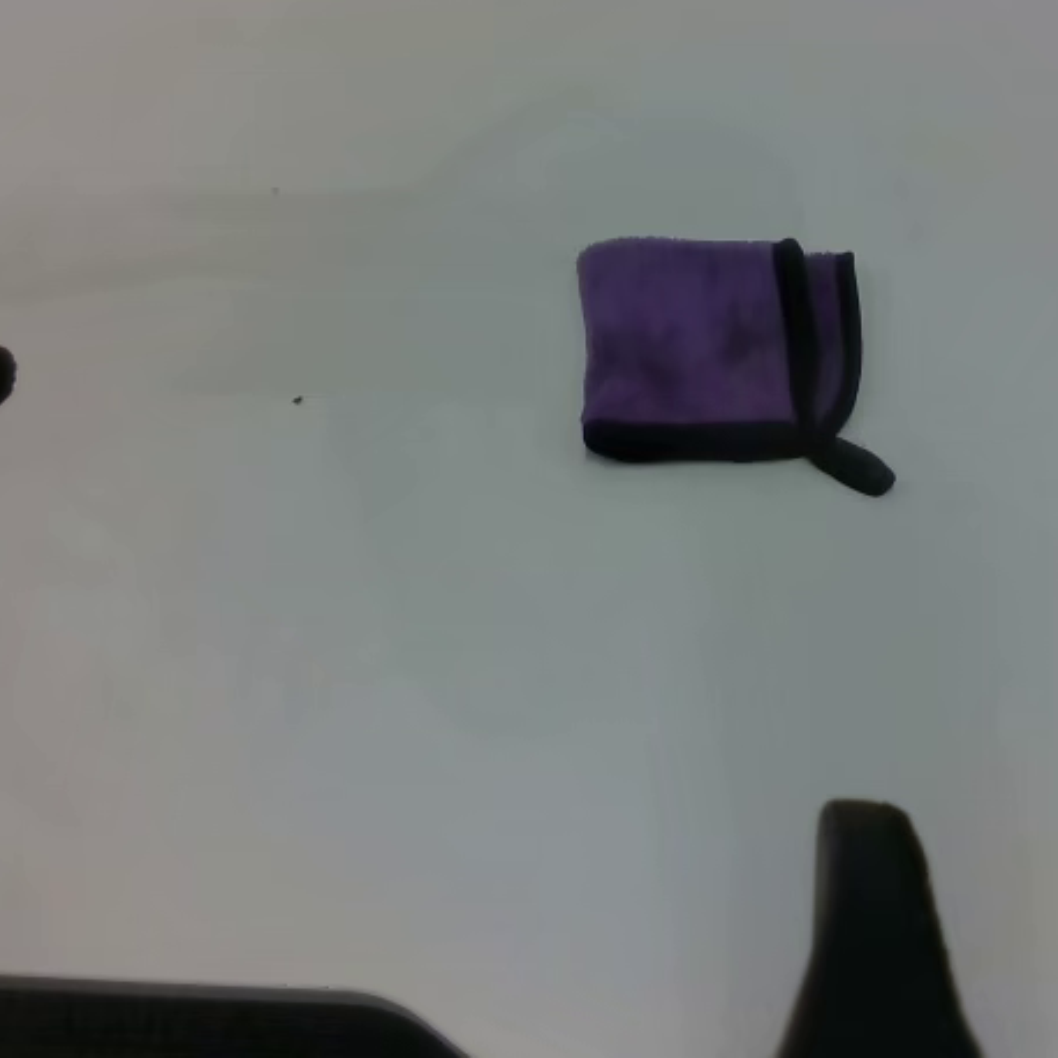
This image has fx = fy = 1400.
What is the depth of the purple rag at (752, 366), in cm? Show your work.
Real size ≈ 11.4 cm
Edges: (589, 363), (860, 368)
Apparent size = √((860 - 589)² + (368 - 363)²) = 271 px
Depth = focal length · real size / apparent size = 1400 · 11.4 / 271 = 58.9 cm
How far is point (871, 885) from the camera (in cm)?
10.6
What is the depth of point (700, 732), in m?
0.510
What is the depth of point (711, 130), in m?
0.683
